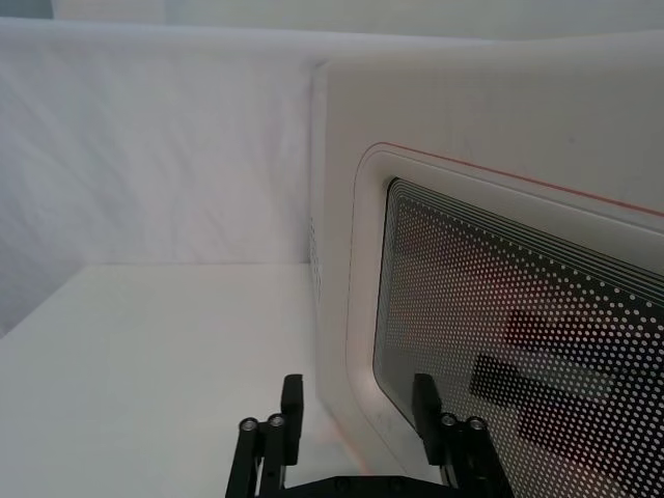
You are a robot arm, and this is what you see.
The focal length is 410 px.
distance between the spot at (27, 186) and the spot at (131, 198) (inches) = 4.7
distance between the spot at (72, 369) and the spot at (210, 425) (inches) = 5.8
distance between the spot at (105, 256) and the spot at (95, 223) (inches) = 1.9
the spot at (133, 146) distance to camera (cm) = 49.7
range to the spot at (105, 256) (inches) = 21.7
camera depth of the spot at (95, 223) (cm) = 53.0
